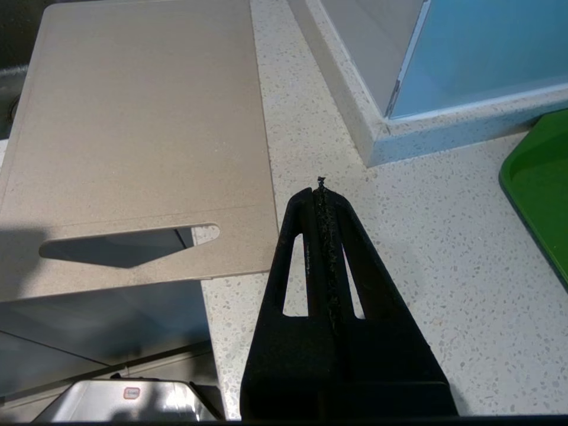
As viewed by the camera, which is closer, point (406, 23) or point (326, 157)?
point (406, 23)

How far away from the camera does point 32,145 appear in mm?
360

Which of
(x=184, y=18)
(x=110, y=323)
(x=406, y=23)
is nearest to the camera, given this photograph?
(x=406, y=23)

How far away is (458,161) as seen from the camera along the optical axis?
352 mm

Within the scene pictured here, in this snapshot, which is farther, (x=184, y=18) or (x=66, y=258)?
(x=184, y=18)

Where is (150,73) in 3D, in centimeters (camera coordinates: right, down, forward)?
(-14.3, -15.0, 40.1)

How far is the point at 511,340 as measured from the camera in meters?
0.279

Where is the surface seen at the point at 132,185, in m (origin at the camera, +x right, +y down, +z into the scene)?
(-0.136, -0.025, 0.338)

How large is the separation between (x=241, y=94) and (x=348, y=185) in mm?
147

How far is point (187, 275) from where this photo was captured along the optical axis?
304 mm

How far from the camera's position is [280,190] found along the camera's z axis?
0.337 m

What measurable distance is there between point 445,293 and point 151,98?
33.1 cm

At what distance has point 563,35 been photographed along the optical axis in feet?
0.934

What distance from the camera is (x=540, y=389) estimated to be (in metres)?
0.263

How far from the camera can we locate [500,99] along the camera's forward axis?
33.2 cm

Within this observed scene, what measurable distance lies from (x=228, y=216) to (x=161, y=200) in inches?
2.43

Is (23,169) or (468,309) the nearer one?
(468,309)

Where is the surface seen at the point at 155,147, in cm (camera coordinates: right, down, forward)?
(-12.2, -6.3, 35.7)

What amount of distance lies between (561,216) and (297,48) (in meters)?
0.309

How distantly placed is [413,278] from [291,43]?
11.34 inches

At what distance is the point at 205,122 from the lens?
1.213 ft

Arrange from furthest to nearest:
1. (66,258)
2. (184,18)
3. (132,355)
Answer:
(132,355)
(184,18)
(66,258)

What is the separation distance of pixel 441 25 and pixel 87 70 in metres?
0.355
